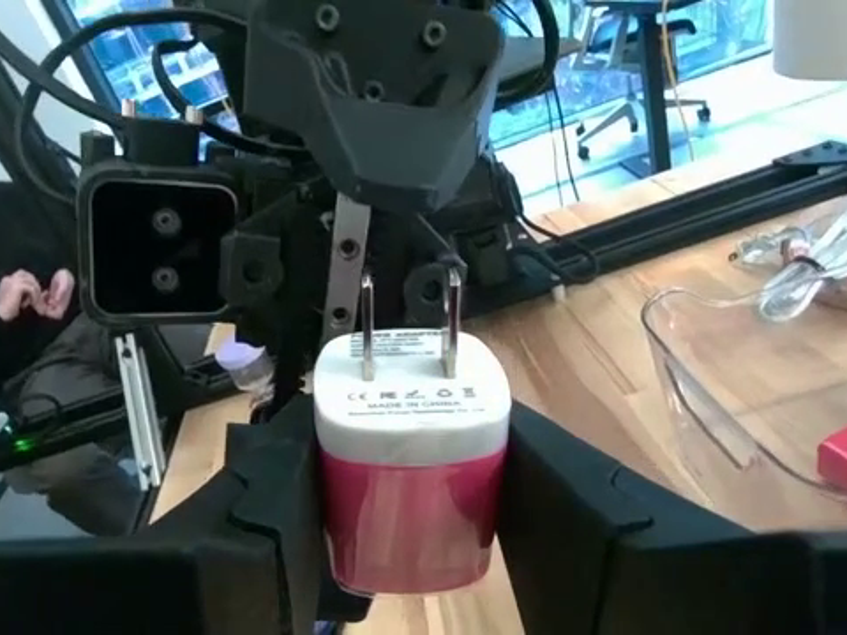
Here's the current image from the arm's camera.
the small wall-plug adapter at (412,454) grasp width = 1.1 in
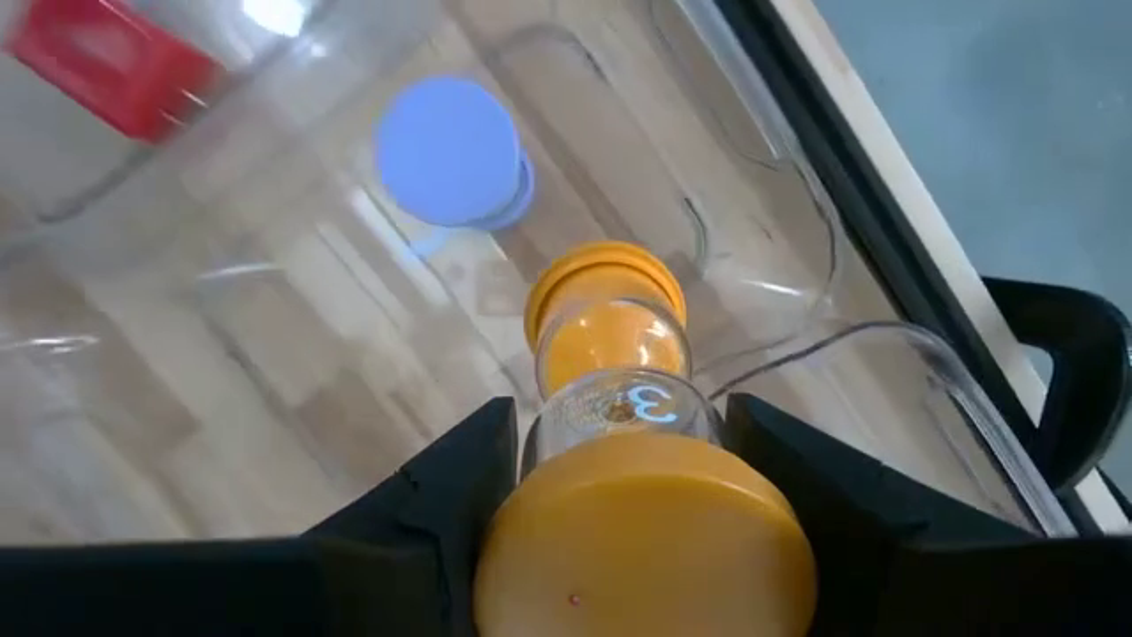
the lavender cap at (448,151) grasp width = 1.8 in
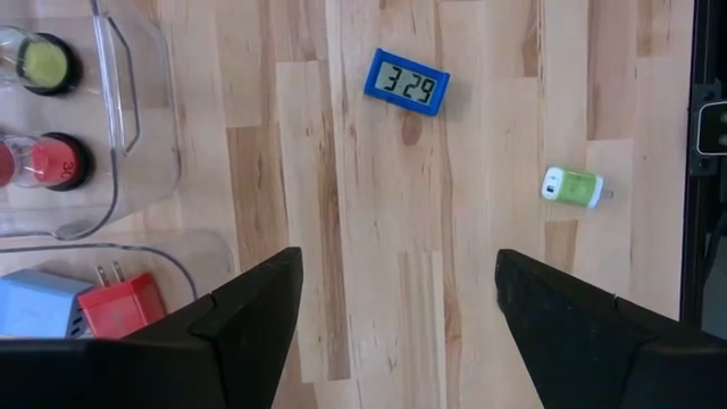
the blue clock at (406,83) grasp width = 1.4 in
